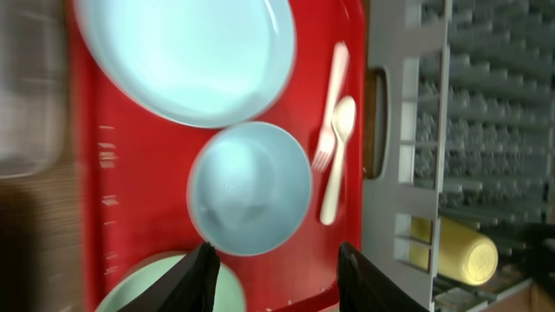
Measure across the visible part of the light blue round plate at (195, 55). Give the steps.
Real size ~ 17.1 cm
Opposite edges: (99, 63), (292, 63)
Size in the image = 292 - 99 = 193 px
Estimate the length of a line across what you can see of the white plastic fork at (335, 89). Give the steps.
Real size ~ 15.8 cm
Opposite edges: (320, 171), (344, 43)
Size in the image = sqrt((344 - 320)**2 + (171 - 43)**2) = 130 px
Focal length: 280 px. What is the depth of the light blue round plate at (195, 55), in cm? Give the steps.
Depth = focal length * real size / size in the image = 280 * 17.1 / 193 = 24.8 cm
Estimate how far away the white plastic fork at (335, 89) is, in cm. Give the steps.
Depth = focal length * real size / size in the image = 280 * 15.8 / 130 = 34.0 cm
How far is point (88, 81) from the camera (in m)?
0.22
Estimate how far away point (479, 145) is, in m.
0.51
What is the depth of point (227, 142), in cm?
27.1
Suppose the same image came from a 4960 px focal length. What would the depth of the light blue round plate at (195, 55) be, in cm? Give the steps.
Depth = focal length * real size / size in the image = 4960 * 17.1 / 193 = 439.5 cm
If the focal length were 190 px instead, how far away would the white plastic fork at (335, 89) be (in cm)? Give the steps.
Depth = focal length * real size / size in the image = 190 * 15.8 / 130 = 23.1 cm
